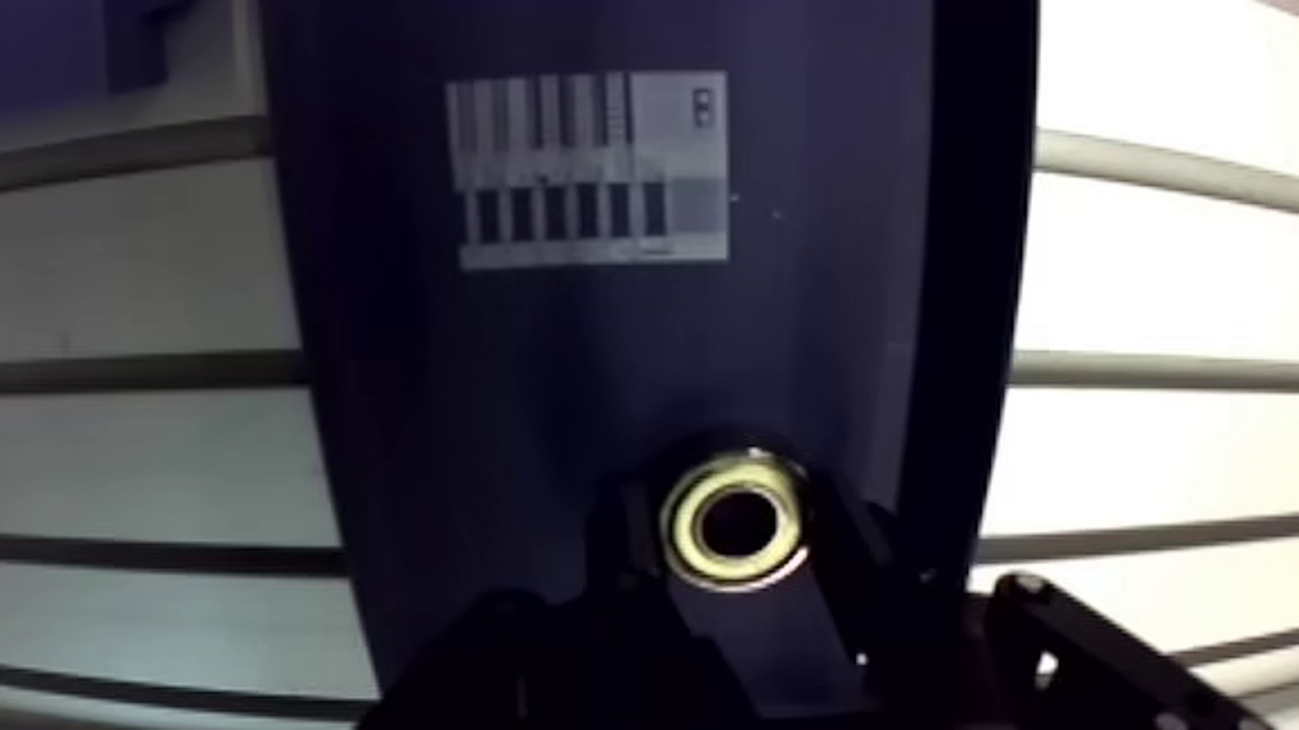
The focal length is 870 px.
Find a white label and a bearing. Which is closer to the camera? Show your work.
White label: at (585, 167), depth ≈ 15.1 cm
Bearing: at (740, 517), depth ≈ 18.1 cm
Comparison: 15.1 < 18.1
Closer: white label
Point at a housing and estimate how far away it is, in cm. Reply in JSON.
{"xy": [19, 46], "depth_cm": 11.8}
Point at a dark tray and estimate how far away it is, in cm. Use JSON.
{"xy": [536, 382], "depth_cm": 17.0}
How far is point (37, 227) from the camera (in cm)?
15.9
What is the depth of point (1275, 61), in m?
0.142
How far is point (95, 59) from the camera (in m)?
0.121
